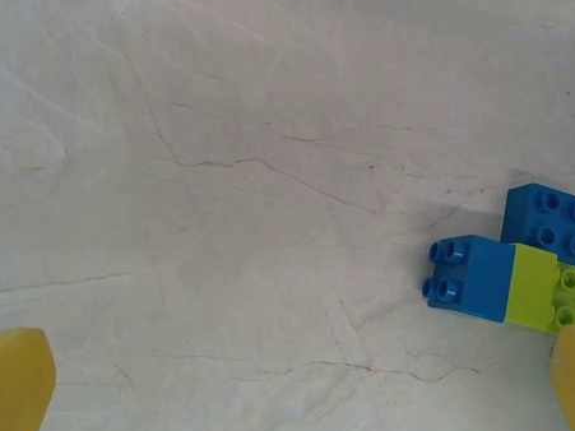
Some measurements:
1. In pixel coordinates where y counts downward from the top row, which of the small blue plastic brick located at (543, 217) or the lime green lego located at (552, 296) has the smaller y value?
the small blue plastic brick
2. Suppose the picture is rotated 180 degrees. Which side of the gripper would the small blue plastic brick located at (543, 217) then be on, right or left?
left
